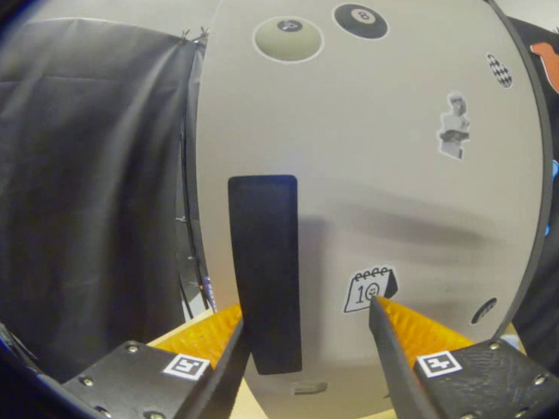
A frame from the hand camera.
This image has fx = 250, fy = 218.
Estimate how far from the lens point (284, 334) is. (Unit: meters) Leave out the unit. 0.117
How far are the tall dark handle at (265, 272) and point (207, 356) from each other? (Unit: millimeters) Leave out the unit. 52
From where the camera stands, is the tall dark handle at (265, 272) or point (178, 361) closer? point (178, 361)
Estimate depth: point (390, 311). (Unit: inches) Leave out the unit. 4.5
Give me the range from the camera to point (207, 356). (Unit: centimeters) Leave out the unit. 8.3
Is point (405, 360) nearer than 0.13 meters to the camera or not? Yes.
